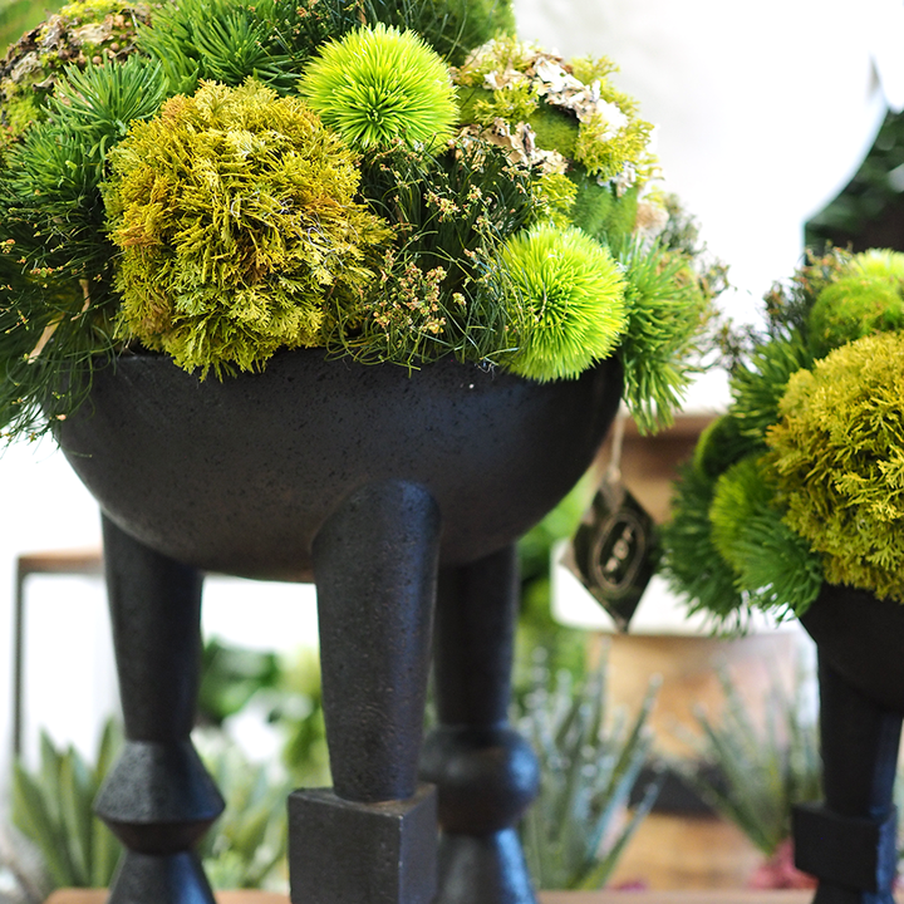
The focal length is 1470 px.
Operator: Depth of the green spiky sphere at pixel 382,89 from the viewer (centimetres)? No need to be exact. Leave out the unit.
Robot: 64
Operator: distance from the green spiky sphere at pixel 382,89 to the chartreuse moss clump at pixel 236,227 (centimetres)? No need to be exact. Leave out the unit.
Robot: 9
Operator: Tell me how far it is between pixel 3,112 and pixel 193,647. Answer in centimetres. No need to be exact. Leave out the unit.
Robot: 31
